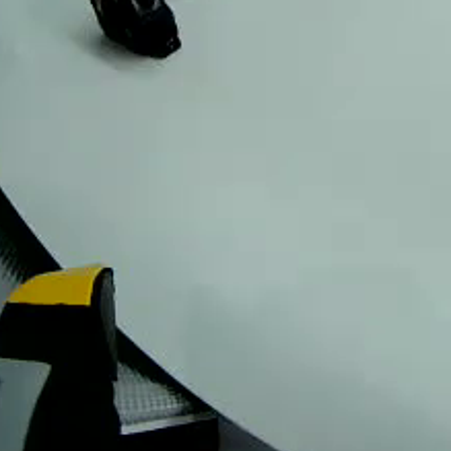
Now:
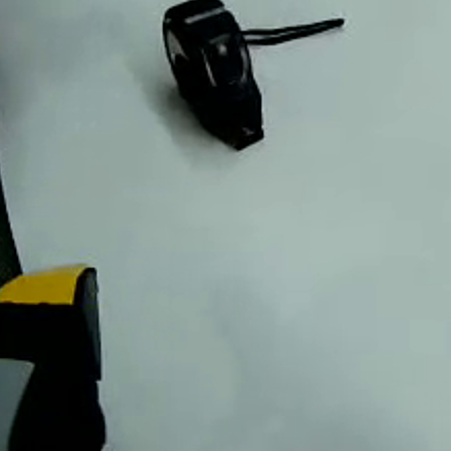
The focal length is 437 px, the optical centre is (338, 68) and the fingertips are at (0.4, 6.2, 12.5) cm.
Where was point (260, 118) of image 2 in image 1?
[176, 32]
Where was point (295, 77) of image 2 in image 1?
[197, 10]
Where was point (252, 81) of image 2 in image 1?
[165, 5]
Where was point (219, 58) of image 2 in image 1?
out of view
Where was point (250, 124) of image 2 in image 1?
[170, 36]
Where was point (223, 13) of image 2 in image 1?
out of view
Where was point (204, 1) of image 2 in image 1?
out of view
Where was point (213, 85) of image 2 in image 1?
[137, 12]
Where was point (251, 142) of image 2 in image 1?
[173, 50]
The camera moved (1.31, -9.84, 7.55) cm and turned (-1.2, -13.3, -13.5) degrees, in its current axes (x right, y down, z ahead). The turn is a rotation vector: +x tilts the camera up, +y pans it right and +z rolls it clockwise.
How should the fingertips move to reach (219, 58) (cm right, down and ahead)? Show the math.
Match in image 1: out of view, so can't triangulate
Estimated depth ≈ 28.3 cm
Right of the camera ≈ -7.9 cm
Down from the camera ≈ -0.6 cm
From the fingertips = (right, down, depth) - fingertips = (-7.9, -0.6, 28.3) - (0.4, 6.2, 12.5) = (-8.3, -6.8, 15.8) cm
Between the fingers? no
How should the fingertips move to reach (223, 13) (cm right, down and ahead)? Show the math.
Match in image 1: out of view, so can't triangulate
Estimated depth ≈ 29.4 cm
Right of the camera ≈ -8.0 cm
Down from the camera ≈ -3.8 cm
From the fingertips = (right, down, depth) - fingertips = (-8.0, -3.8, 29.4) - (0.4, 6.2, 12.5) = (-8.4, -10.0, 16.9) cm
Between the fingers? no
